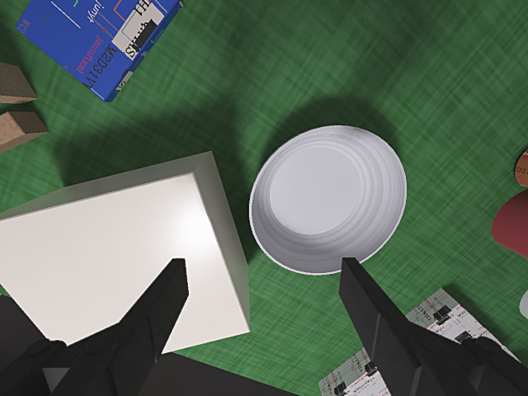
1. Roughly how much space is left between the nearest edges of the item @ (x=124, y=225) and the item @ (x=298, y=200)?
about 2.0 centimeters
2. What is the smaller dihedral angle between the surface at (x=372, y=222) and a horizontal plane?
about 62°
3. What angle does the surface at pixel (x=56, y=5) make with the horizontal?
about 0°
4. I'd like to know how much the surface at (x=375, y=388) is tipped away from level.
about 0°
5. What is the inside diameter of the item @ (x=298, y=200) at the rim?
about 13.5 centimeters
